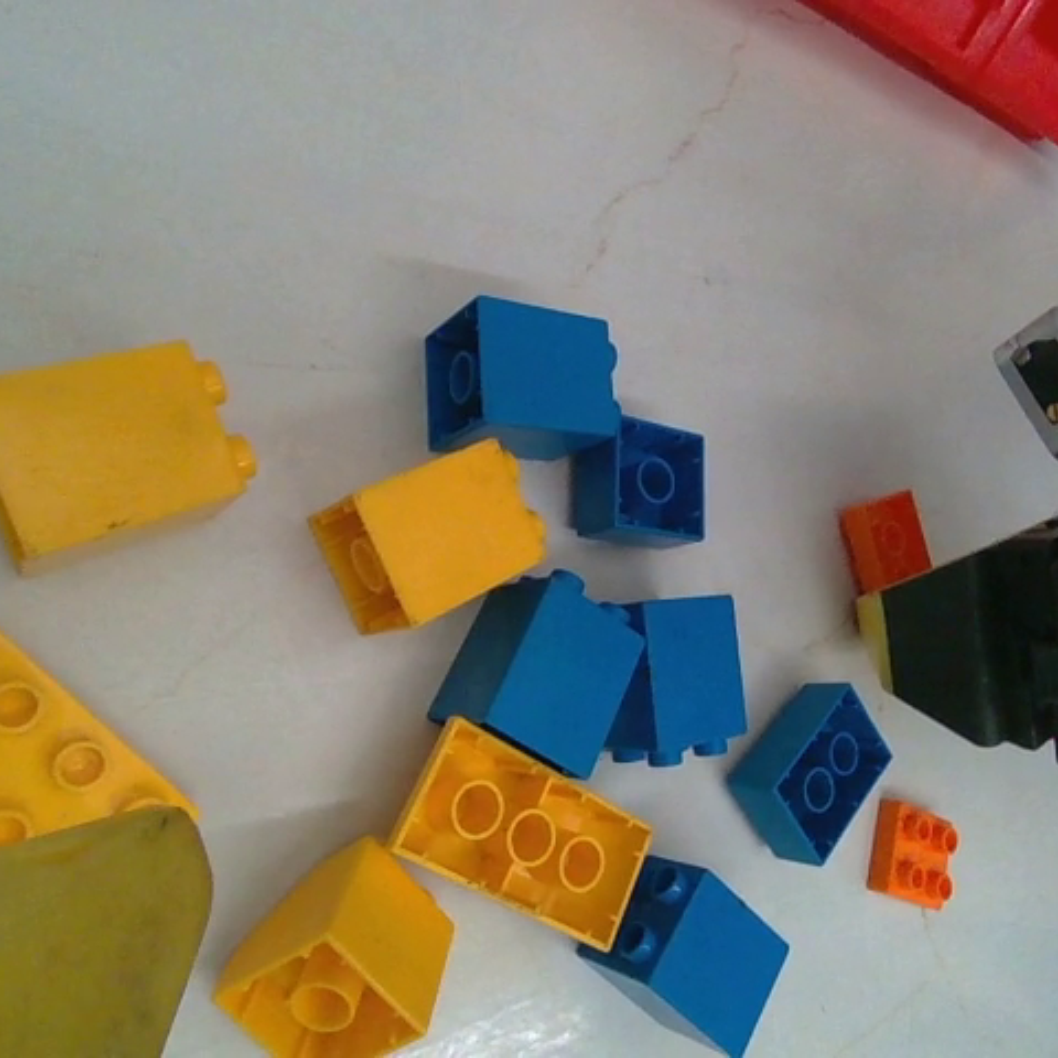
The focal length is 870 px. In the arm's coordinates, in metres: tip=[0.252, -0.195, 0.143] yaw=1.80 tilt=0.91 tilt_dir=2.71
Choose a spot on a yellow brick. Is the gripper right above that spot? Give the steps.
Yellow brick: pixel (16, 761)
Where the gripper would land: (281, 790)
Offset right in the image ≈ -0.051 m
Offset up in the image ≈ 0.008 m
Image right, in the arm's axes = (cos(yaw), sin(yaw)) = (cos(1.80), sin(1.80)) = (-0.227, 0.974)
Image up, in the arm's axes = (-sin(yaw), cos(yaw)) = (-0.974, -0.227)
Move = offset right × image right + offset up × image up = -0.051 × (-0.227, 0.974) + 0.008 × (-0.974, -0.227) = (0.004, -0.051) m
Goal = tip + move = (0.252, -0.195) + (0.004, -0.051) = (0.256, -0.246) m
Length of the move = √(0.004² + (-0.051)²) = 0.051 m
Lined up (within 0.02 m)? 0.051 ≥ 0.02, so no
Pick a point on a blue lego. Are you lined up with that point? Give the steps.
Blue lego: pixel (697, 959)
Where the gripper would land: (281, 790)
Offset right in the image ≈ 0.095 m
Offset up in the image ≈ -0.045 m
Image right, in the arm's axes = (cos(yaw), sin(yaw)) = (cos(1.80), sin(1.80)) = (-0.227, 0.974)
Image up, in the arm's axes = (-sin(yaw), cos(yaw)) = (-0.974, -0.227)
Move = offset right × image right + offset up × image up = 0.095 × (-0.227, 0.974) + (-0.045) × (-0.974, -0.227) = (0.022, 0.103) m
Goal = tip + move = (0.252, -0.195) + (0.022, 0.103) = (0.274, -0.092) m
Length of the move = √(0.022² + 0.103²) = 0.105 m
Lined up (within 0.02 m)? 0.105 ≥ 0.02, so no
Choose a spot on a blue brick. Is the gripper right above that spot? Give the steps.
Blue brick: pixel (801, 783)
Where the gripper would land: (281, 790)
Offset right in the image ≈ 0.146 m
Offset up in the image ≈ -0.004 m
Image right, in the arm's axes = (cos(yaw), sin(yaw)) = (cos(1.80), sin(1.80)) = (-0.227, 0.974)
Image up, in the arm's axes = (-sin(yaw), cos(yaw)) = (-0.974, -0.227)
Move = offset right × image right + offset up × image up = 0.146 × (-0.227, 0.974) + (-0.004) × (-0.974, -0.227) = (-0.029, 0.143) m
Goal = tip + move = (0.252, -0.195) + (-0.029, 0.143) = (0.223, -0.052) m
Length of the move = √((-0.029)² + 0.143²) = 0.146 m
Lined up (within 0.02 m)? 0.146 ≥ 0.02, so no
